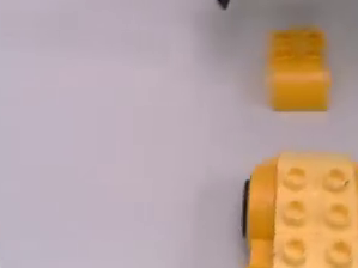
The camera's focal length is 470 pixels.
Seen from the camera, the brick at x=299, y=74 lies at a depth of 10 inches.
